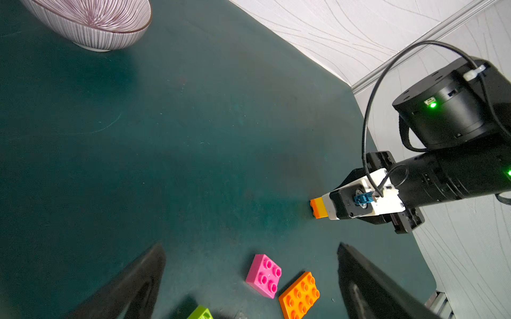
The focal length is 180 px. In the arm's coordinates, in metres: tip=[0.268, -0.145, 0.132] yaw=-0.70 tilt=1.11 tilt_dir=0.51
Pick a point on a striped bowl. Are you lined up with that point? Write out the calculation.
Striped bowl: pixel (93, 31)
Where the gripper would land, going straight down: (185, 260)
Offset right in the picture ≈ -0.130 m
Offset up in the picture ≈ 0.167 m
Picture right, in the arm's axes = (cos(yaw), sin(yaw)) = (cos(-0.70), sin(-0.70)) = (0.765, -0.644)
Picture up, in the arm's axes = (-sin(yaw), cos(yaw)) = (0.644, 0.765)
Move = offset right × picture right + offset up × picture up = -0.130 × (0.765, -0.644) + 0.167 × (0.644, 0.765) = (0.008, 0.211) m
New position = tip + move = (0.268, -0.145) + (0.008, 0.211) = (0.276, 0.066) m
Length of the move = √(0.008² + 0.211²) = 0.211 m
Lined up (within 0.02 m)? 0.211 ≥ 0.02, so no
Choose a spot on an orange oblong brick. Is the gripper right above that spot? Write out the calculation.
Orange oblong brick: pixel (300, 296)
Where the gripper would land, going straight down: (185, 260)
Offset right in the picture ≈ 0.150 m
Offset up in the picture ≈ -0.037 m
Picture right, in the arm's axes = (cos(yaw), sin(yaw)) = (cos(-0.70), sin(-0.70)) = (0.765, -0.644)
Picture up, in the arm's axes = (-sin(yaw), cos(yaw)) = (0.644, 0.765)
Move = offset right × picture right + offset up × picture up = 0.150 × (0.765, -0.644) + (-0.037) × (0.644, 0.765) = (0.091, -0.125) m
New position = tip + move = (0.268, -0.145) + (0.091, -0.125) = (0.359, -0.270) m
Length of the move = √(0.091² + (-0.125)²) = 0.155 m
Lined up (within 0.02 m)? 0.155 ≥ 0.02, so no
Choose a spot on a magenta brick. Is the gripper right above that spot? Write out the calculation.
Magenta brick: pixel (265, 273)
Where the gripper would land, going straight down: (185, 260)
Offset right in the picture ≈ 0.088 m
Offset up in the picture ≈ -0.012 m
Picture right, in the arm's axes = (cos(yaw), sin(yaw)) = (cos(-0.70), sin(-0.70)) = (0.765, -0.644)
Picture up, in the arm's axes = (-sin(yaw), cos(yaw)) = (0.644, 0.765)
Move = offset right × picture right + offset up × picture up = 0.088 × (0.765, -0.644) + (-0.012) × (0.644, 0.765) = (0.060, -0.066) m
New position = tip + move = (0.268, -0.145) + (0.060, -0.066) = (0.328, -0.211) m
Length of the move = √(0.060² + (-0.066)²) = 0.089 m
Lined up (within 0.02 m)? 0.089 ≥ 0.02, so no
